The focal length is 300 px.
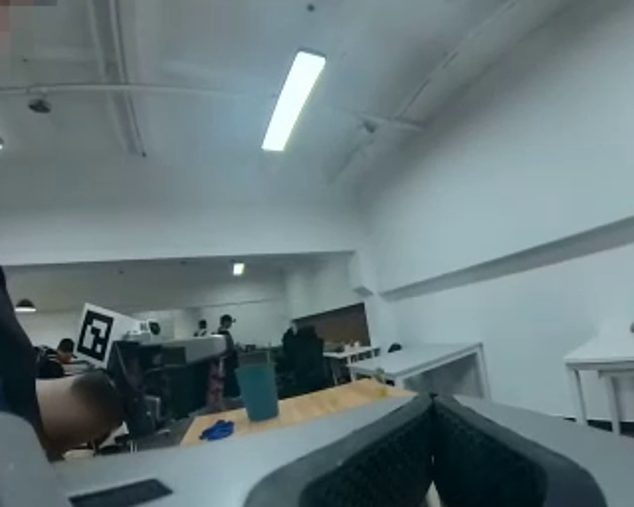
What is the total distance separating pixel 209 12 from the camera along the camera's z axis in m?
2.14

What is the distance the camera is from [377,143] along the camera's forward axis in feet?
11.66

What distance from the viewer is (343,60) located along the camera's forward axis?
2.57 meters

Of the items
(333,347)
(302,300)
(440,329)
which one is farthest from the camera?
(302,300)

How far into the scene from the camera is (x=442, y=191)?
112.40 inches

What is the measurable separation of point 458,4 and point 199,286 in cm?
725.4

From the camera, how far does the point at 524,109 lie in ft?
6.05

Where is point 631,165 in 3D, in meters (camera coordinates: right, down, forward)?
(1.831, -0.579, 1.093)

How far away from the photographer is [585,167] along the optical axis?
4.587ft

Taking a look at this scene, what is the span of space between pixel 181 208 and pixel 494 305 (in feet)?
12.70

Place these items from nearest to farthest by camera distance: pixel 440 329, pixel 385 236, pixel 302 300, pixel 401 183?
pixel 440 329
pixel 401 183
pixel 385 236
pixel 302 300

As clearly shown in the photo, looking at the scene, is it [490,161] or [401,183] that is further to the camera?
[401,183]

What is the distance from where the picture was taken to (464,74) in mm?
2296

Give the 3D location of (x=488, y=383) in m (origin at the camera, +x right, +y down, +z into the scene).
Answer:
(1.644, 1.364, 2.528)

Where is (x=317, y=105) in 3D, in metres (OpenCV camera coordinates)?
(-0.056, -1.435, 2.858)

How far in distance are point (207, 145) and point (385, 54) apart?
252.2 centimetres

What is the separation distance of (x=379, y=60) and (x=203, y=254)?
2.98 metres

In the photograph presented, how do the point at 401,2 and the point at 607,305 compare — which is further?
the point at 401,2

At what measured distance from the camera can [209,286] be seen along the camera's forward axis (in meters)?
7.44

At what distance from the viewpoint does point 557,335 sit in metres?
1.79

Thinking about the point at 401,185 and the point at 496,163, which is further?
the point at 401,185

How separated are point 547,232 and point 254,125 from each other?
334.6 centimetres

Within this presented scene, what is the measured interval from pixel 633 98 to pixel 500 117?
1.14 metres
